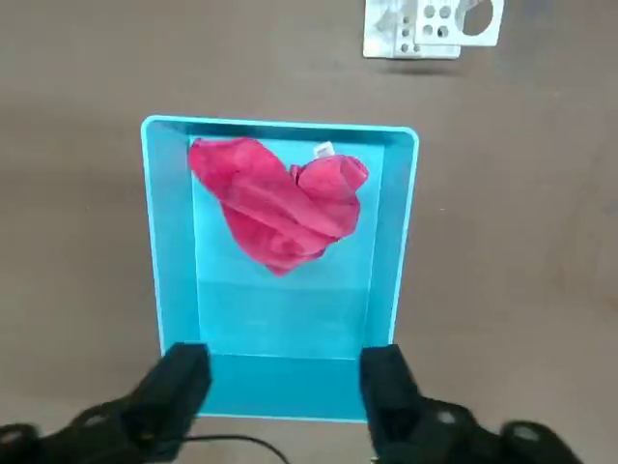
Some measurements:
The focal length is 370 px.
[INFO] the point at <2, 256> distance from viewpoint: 46.5 cm.
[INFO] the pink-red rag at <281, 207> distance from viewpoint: 39.7 cm.
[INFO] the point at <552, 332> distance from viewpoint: 50.1 cm.
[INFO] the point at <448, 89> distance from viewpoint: 40.3 cm.
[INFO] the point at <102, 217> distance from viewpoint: 44.9 cm.
